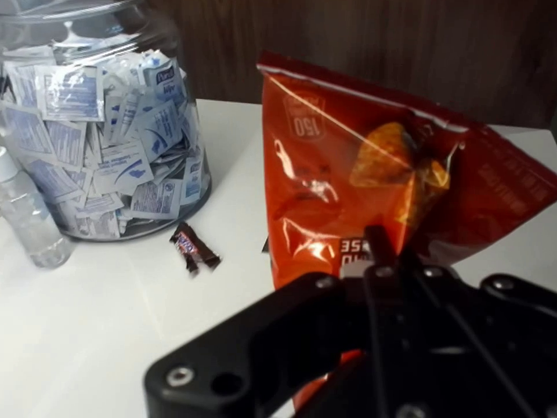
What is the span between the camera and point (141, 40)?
46.3 cm

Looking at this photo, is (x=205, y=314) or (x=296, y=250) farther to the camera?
(x=205, y=314)

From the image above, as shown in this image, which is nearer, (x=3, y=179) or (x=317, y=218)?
(x=317, y=218)

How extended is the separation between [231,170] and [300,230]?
0.48 m

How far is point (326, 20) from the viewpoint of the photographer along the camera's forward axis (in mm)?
707

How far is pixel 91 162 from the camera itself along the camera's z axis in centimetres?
46.0

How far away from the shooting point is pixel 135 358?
0.41m

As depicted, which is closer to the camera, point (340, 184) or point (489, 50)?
point (340, 184)

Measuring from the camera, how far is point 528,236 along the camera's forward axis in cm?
49.5

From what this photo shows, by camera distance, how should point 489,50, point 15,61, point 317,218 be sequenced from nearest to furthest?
point 317,218
point 15,61
point 489,50

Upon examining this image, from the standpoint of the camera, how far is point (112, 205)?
496mm

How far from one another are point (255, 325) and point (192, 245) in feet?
1.33

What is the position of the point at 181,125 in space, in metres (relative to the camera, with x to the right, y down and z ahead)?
(-0.114, -0.098, 0.508)

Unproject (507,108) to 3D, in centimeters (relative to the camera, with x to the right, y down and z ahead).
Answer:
(38.9, -17.1, 70.3)

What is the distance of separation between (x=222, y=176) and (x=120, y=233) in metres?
0.17

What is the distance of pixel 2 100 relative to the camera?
442 millimetres

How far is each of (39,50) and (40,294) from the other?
0.830 feet

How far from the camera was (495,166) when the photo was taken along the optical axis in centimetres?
15.0

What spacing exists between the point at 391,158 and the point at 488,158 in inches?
1.37

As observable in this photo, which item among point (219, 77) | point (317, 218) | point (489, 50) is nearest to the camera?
point (317, 218)

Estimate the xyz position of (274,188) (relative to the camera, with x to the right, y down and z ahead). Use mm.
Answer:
(-2, -9, 182)

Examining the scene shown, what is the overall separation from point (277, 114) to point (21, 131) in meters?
0.38

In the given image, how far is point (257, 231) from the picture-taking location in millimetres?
532
